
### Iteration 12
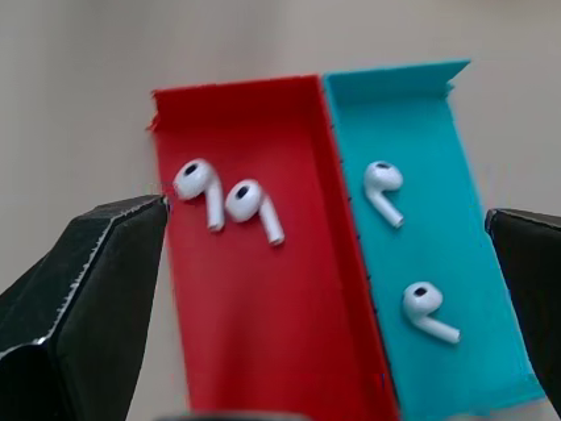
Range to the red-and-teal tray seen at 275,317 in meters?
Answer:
0.213
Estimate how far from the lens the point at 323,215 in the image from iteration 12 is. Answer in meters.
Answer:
0.227

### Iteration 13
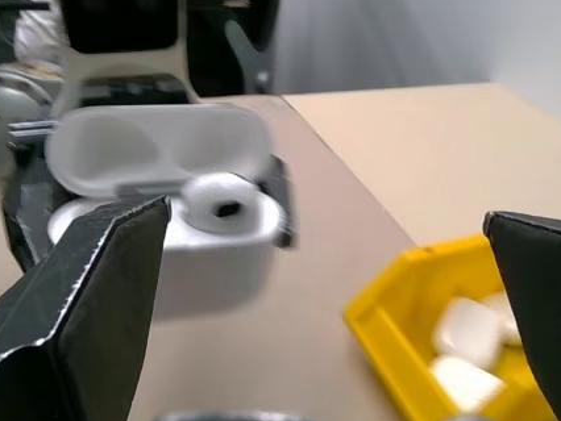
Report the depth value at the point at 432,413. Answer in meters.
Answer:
0.281
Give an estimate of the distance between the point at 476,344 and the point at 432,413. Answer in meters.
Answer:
0.079
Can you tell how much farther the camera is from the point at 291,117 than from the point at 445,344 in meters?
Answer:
0.352

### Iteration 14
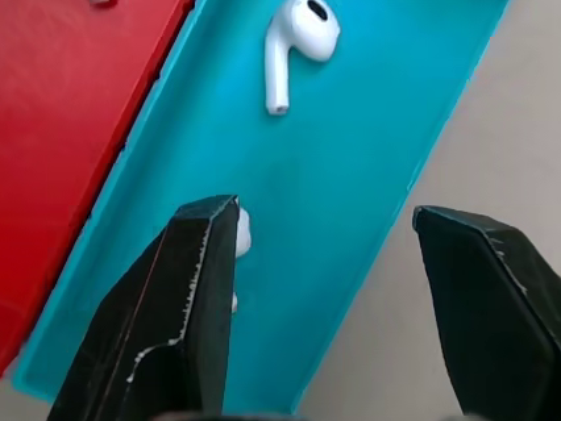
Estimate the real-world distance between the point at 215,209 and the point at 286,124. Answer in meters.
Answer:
0.065
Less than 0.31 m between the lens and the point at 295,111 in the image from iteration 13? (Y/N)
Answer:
N.
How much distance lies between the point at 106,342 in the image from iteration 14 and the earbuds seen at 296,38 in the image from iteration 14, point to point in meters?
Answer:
0.101
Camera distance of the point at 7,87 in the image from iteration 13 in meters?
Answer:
0.236
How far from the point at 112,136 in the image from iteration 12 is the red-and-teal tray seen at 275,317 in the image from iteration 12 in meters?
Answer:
0.106
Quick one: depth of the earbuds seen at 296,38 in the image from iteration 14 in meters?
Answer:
0.139
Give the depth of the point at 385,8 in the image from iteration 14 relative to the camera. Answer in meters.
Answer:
0.148
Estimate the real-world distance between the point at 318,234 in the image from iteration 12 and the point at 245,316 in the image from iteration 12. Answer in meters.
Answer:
0.046
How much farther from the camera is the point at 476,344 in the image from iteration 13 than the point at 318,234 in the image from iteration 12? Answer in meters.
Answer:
0.117
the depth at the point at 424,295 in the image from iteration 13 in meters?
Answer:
0.343
